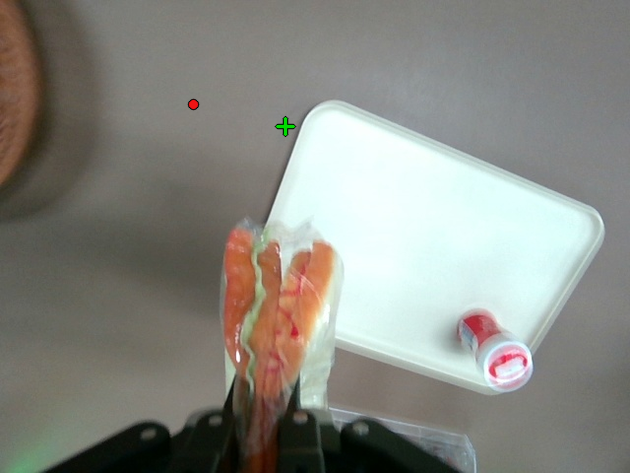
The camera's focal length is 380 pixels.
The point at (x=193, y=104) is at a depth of 41 centimetres.
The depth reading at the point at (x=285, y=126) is 42 centimetres.
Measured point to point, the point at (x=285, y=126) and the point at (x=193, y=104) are 10 centimetres apart.
